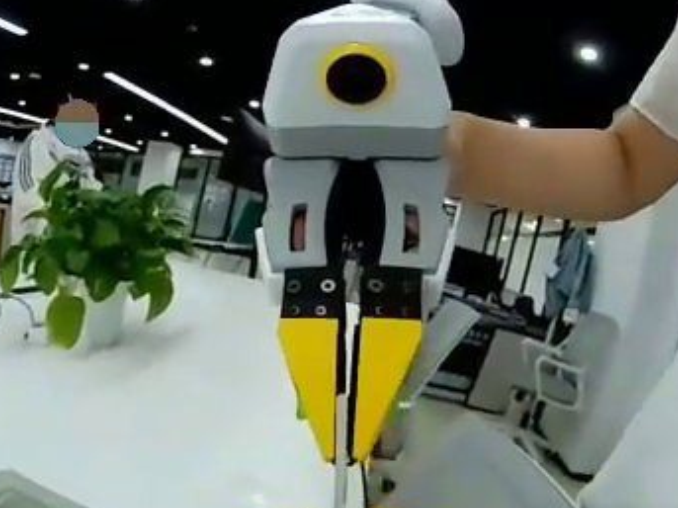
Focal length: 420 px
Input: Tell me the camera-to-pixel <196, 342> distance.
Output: Approx. 3 feet
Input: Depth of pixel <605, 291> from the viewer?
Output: Approx. 7 feet
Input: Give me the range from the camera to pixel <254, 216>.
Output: Approx. 7 feet
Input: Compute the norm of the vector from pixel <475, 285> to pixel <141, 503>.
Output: Approx. 11 feet
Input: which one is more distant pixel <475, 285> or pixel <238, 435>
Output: Pixel <475, 285>
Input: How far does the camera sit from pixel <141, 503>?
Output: Approx. 1 foot
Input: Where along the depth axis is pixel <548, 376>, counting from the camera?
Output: Approx. 8 feet
